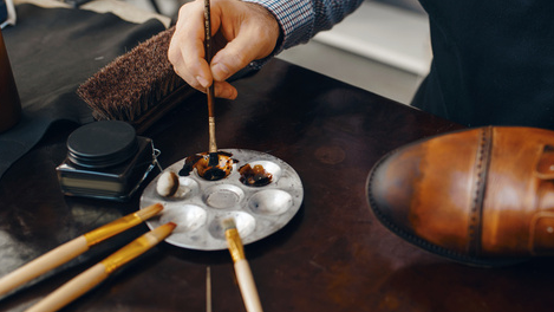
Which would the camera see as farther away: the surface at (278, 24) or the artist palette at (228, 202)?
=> The surface at (278, 24)
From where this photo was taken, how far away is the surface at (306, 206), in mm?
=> 709 millimeters
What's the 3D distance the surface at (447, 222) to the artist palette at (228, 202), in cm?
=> 19.9 centimeters
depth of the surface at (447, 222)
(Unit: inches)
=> 24.3 inches
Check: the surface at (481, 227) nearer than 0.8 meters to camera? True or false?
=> True
